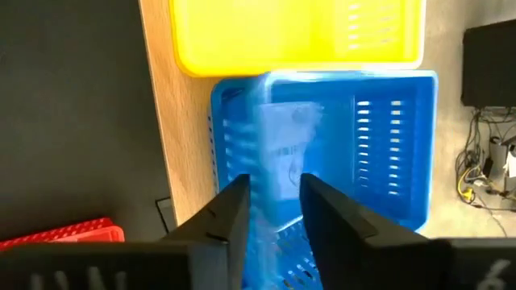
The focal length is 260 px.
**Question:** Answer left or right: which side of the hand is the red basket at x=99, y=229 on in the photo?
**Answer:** Left

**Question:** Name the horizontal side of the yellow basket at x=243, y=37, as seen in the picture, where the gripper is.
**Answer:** Right

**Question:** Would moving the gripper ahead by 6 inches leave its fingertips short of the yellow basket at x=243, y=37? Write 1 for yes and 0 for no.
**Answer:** 0

